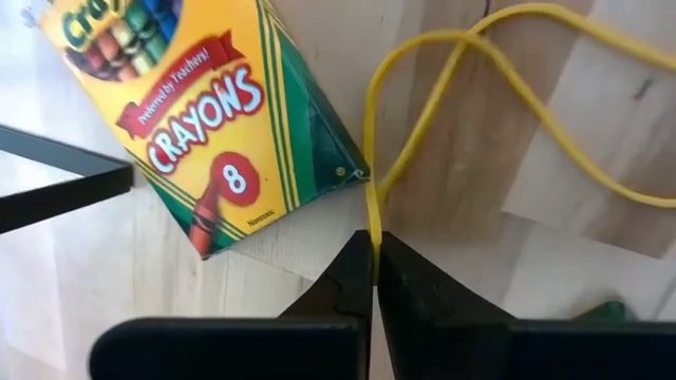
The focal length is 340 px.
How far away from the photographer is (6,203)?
0.095 metres

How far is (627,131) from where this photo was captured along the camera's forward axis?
0.284ft

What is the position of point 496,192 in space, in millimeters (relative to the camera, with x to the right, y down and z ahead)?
(46, 0, 100)

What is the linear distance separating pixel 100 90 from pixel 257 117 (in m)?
0.058

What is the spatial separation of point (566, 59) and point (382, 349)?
110 millimetres

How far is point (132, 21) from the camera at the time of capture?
0.332 ft

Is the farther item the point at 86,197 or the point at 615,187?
the point at 86,197

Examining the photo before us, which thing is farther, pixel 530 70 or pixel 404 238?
pixel 404 238

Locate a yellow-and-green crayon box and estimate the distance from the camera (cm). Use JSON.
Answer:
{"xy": [201, 116], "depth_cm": 10.4}

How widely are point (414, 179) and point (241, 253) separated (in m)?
0.072

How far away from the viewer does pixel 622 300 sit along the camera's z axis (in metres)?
0.099

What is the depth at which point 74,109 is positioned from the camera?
13.3 centimetres

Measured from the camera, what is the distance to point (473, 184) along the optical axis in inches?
3.97

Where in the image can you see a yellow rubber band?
(517, 80)

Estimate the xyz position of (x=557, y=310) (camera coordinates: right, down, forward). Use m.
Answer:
(0.067, 0.037, 0.105)

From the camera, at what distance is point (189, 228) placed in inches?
4.76

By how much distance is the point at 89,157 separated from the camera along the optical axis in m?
0.138

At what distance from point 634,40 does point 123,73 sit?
14.2 centimetres

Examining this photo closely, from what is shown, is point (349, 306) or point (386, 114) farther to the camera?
point (386, 114)
